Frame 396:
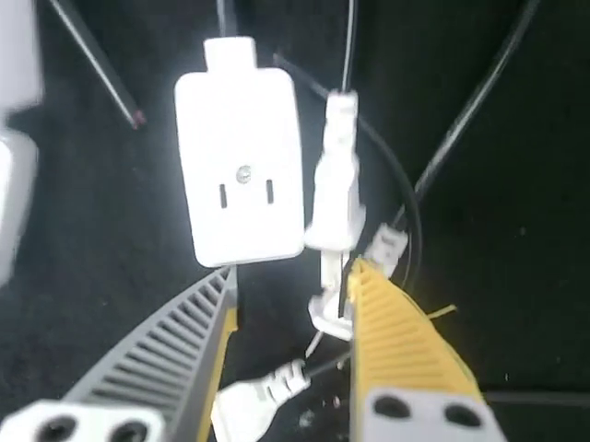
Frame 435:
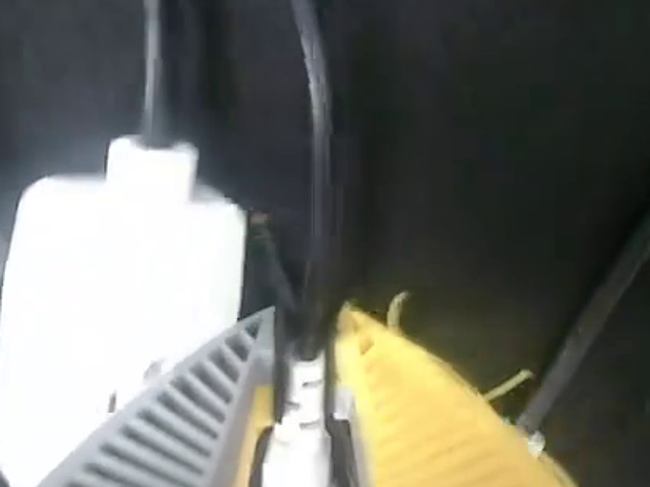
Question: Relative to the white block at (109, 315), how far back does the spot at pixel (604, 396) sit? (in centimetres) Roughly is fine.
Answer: 2

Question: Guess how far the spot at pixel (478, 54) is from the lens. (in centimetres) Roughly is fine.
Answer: 11

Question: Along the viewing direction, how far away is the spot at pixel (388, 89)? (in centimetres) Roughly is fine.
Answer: 11

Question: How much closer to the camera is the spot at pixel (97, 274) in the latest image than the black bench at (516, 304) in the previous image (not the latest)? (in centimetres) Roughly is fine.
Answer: 4

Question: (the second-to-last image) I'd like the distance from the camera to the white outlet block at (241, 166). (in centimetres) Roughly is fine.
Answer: 11

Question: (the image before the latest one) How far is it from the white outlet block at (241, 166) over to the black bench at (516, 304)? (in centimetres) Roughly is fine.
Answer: 11

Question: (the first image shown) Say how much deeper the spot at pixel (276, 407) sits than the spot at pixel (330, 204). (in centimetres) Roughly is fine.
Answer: 4

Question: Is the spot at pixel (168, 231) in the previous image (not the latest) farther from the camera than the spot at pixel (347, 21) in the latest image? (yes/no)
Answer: Yes.

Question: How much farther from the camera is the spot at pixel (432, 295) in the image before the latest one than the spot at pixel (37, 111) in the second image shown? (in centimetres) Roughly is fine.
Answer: 3

